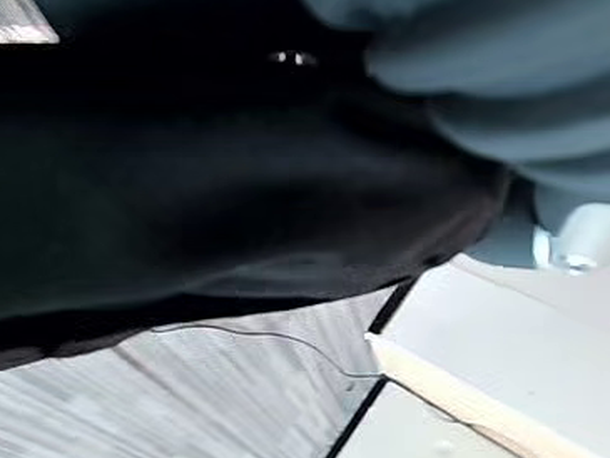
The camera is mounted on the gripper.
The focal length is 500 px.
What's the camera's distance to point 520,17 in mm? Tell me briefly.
I'd estimate 60 mm.
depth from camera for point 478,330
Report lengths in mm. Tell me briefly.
Point 478,330 sits about 1370 mm away.
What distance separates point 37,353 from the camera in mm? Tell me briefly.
Point 37,353 sits about 146 mm away.
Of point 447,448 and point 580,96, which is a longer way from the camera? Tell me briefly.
Point 447,448 is farther.
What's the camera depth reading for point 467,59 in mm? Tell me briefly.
66 mm.
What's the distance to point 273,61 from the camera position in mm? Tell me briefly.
Around 93 mm.
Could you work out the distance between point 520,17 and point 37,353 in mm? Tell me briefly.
The distance is about 148 mm.
